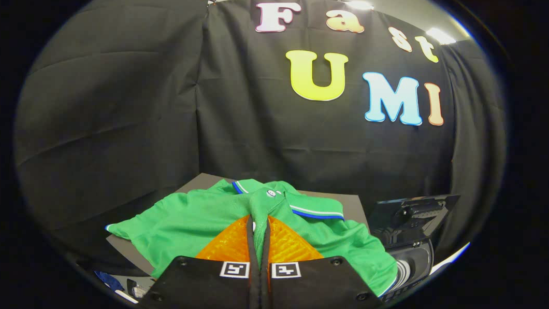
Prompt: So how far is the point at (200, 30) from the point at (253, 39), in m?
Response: approx. 0.298 metres

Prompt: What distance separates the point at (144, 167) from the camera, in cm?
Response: approx. 53.0 centimetres

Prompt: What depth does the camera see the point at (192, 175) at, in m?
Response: approx. 0.781 metres

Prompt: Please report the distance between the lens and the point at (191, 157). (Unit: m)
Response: approx. 0.754 metres

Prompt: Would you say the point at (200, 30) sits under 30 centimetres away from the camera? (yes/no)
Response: no

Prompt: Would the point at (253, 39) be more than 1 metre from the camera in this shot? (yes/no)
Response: no

